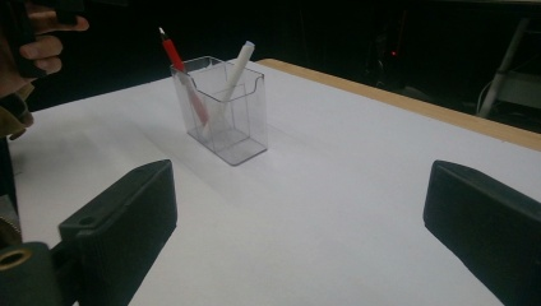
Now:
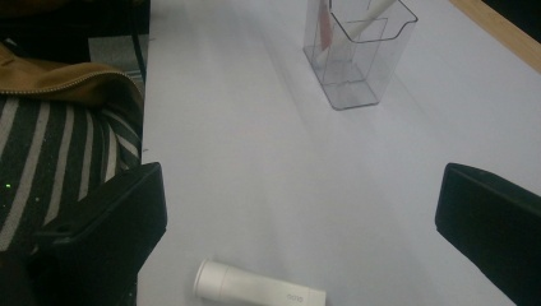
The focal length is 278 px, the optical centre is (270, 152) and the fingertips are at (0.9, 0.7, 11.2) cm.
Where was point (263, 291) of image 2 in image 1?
out of view
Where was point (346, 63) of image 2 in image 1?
[228, 131]
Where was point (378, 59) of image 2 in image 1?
[252, 120]
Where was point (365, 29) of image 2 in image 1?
[231, 97]
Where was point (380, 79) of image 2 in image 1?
[261, 132]
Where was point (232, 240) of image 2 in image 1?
out of view
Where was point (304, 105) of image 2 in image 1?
[205, 173]
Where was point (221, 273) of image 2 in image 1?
out of view
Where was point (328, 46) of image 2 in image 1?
[207, 120]
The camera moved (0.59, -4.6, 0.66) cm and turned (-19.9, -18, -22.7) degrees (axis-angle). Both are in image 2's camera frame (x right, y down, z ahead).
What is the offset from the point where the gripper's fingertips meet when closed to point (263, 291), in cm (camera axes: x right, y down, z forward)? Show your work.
Same point in image 1: out of view, so can't triangulate
Estimated depth ≈ 18.3 cm
Right of the camera = (x - centre x) · depth / focal length = (263 - 270) · 18.3 / 278 = -0.5 cm
Down from the camera = (y - centre y) · depth / focal length = (291 - 152) · 18.3 / 278 = 9.2 cm
Offset = (right, down, depth) - fingertips = (-0.5, 9.2, 18.3) - (0.9, 0.7, 11.2) = (-1.4, 8.5, 7.1) cm
If I closed now, would that point be between the fingertips? no
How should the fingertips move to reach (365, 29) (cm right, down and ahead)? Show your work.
Same point in image 1: (231, 97)
Lens distortion: small
Corrected for the turn = (231, 97) rotated by (19.9, 18, 22.7) degrees = (369, -10)
Parallax in y = -10 - 29 = -39 px
Pixels from centre = -10 - 152 = -162 px
Depth = (focal length · move down - pixels from centre · move ahead) / parallax = (278 · (-4.6) - (-162) · 0.66) / (-39) = (-1278.8 - (-106.92)) / (-39) = -1171.88 / (-39) = 30.0 cm
Right of the camera = (x - centre x) · depth / focal length = (365 - 270) · 30.0 / 278 = 10.3 cm
Down from the camera = (y - centre y) · depth / focal length = (29 - 152) · 30.0 / 278 = -13.3 cm
Offset = (right, down, depth) - fingertips = (10.3, -13.3, 30.0) - (0.9, 0.7, 11.2) = (9.4, -14.0, 18.8) cm
If I closed now, would that point be between the fingertips? no
